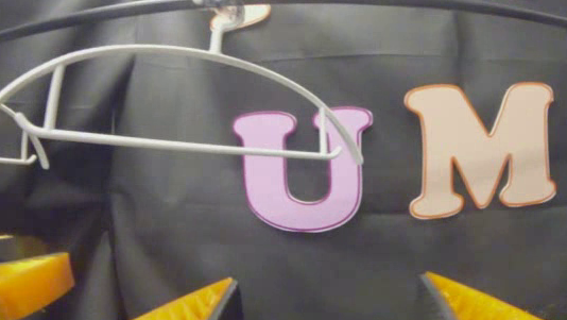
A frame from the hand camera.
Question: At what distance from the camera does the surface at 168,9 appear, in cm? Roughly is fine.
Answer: 32cm

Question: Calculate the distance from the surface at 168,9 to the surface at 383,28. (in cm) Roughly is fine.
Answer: 53cm

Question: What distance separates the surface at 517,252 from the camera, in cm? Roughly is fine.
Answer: 58cm

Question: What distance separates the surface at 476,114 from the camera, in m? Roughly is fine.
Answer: 0.62m

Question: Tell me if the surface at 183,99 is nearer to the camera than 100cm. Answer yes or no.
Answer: Yes

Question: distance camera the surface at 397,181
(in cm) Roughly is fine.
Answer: 66cm

